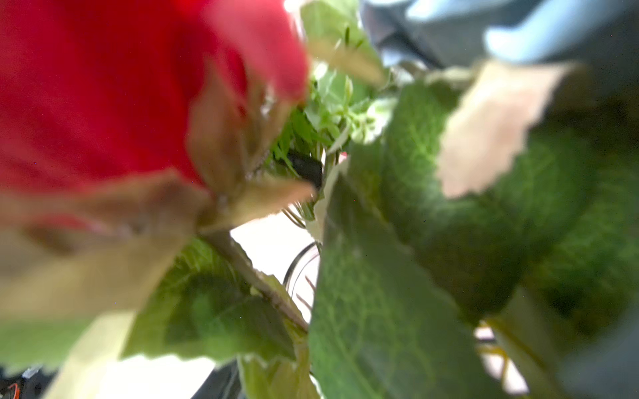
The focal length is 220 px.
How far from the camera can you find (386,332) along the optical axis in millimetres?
58

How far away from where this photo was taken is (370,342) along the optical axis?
0.059m

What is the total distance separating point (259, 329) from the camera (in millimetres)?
82

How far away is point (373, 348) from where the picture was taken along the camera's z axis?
2.29 inches

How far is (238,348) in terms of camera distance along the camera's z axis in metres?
0.074

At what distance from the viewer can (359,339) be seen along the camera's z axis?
6.0 cm
